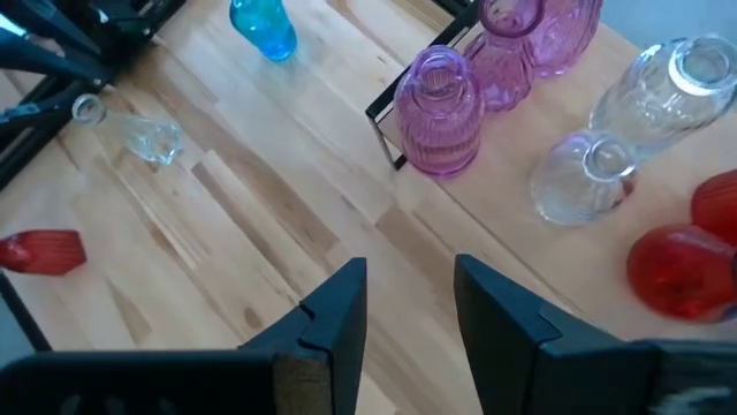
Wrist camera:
Which way is the red vase at x=682, y=258 from the gripper, left or right?

right

Which way is the ribbed pink vase at x=439, y=99 from the gripper, left or right?

right

How far is the ribbed pink vase at x=439, y=99 from where the picture was taken?

213 millimeters

How far should I advance the hand so its fingertips are level with the red vase at x=682, y=258?

117 millimeters

